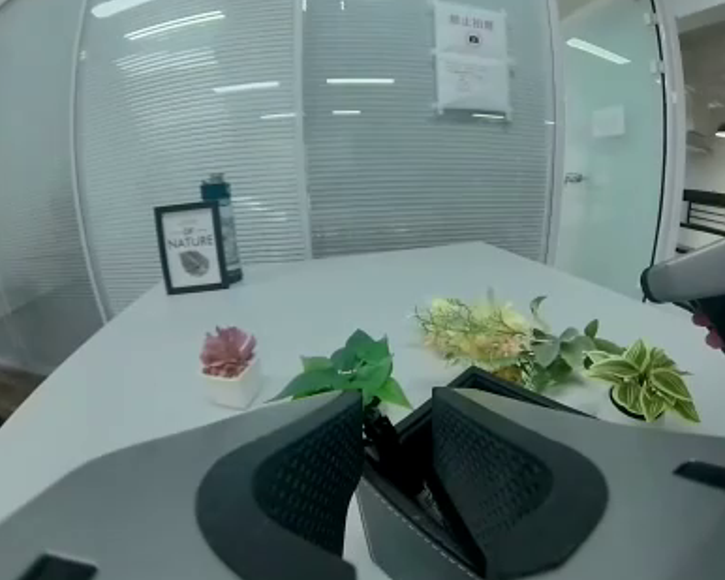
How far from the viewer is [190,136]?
934 mm

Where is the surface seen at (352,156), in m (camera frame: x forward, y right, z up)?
(0.989, -0.048, 0.497)

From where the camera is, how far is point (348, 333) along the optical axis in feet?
1.416

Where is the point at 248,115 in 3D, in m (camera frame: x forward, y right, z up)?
(0.915, -0.443, 0.634)

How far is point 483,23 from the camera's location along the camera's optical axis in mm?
773

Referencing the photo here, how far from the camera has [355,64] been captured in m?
0.858

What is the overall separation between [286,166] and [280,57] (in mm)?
422

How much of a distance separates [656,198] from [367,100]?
172.4 cm

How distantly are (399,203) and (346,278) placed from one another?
536 millimetres

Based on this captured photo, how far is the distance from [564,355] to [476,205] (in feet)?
3.155

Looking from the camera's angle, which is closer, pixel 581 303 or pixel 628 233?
pixel 581 303

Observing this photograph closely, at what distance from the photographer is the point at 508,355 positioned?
0.260 metres

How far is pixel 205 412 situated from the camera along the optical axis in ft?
0.948

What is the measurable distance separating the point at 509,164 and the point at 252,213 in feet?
3.497

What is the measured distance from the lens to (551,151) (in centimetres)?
97.5

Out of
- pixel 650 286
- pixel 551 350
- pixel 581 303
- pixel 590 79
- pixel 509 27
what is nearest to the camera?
pixel 650 286

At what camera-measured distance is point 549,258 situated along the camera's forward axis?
1.152m

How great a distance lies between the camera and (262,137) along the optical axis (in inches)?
37.32

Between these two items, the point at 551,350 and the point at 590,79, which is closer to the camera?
the point at 551,350

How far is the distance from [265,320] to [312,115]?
81.8 centimetres

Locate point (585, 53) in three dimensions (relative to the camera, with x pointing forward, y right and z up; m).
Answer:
(1.138, 1.462, 1.560)

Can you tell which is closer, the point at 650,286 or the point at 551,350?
the point at 650,286

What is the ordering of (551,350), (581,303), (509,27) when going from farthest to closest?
(509,27) → (581,303) → (551,350)
